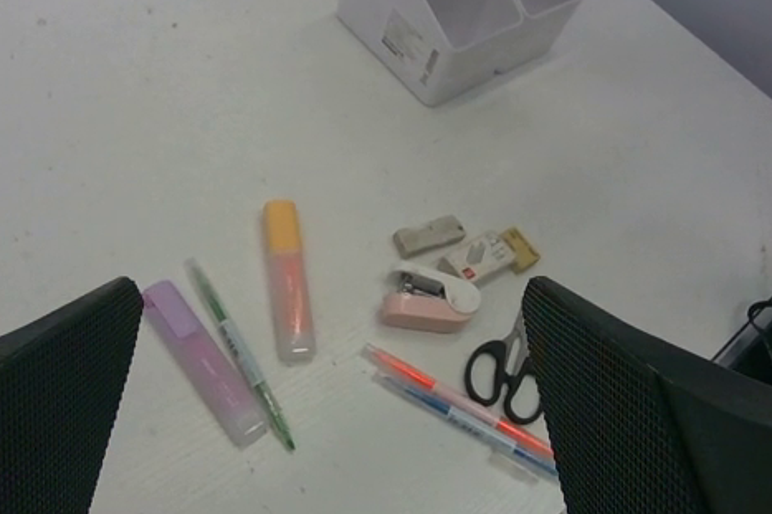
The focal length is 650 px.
If a spotlight sweeping sideways lit the pink clip at <432, 299> first and then the orange highlighter at <286, 280>, which way was it moving, right or left? left
If the image is given a quarter turn counterclockwise, would the pink clip at <432, 299> end up below or above the orange highlighter at <286, 280>? above
If the green pen at <242, 357> were pushed a little toward the right edge of the frame, would it get farther from the centre? no
